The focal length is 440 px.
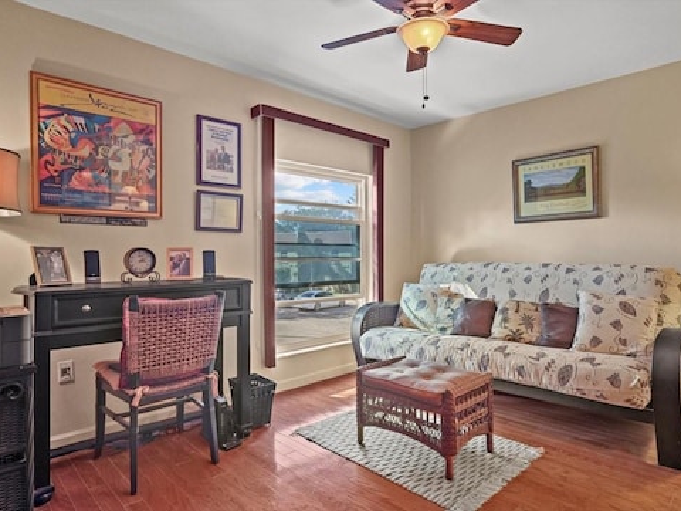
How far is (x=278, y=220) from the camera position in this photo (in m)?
3.62

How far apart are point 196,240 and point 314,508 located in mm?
1893

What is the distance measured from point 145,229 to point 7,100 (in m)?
0.93

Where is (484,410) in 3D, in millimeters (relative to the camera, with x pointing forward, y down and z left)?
(2306, 824, -767)

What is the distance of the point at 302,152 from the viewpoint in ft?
12.2

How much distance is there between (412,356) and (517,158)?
2013 millimetres

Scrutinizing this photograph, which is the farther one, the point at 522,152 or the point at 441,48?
the point at 522,152

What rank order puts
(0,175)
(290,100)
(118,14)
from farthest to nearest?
1. (290,100)
2. (118,14)
3. (0,175)

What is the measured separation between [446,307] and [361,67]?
194 cm

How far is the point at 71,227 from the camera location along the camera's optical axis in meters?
2.62

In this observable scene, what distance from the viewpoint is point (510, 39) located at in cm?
208

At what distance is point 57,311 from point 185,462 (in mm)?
990

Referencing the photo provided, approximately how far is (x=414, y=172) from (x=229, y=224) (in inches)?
88.5

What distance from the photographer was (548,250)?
3630 millimetres

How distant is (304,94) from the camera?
146 inches

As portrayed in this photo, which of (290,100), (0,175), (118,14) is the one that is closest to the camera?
(0,175)

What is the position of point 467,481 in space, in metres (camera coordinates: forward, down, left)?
(2.06, 1.07, -0.60)

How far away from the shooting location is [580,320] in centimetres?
273

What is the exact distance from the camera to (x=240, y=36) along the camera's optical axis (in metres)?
2.77

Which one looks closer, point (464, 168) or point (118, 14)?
point (118, 14)

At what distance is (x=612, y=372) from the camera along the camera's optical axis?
2.24 m

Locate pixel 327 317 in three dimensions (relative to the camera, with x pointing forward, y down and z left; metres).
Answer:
(3.99, 0.55, 0.11)
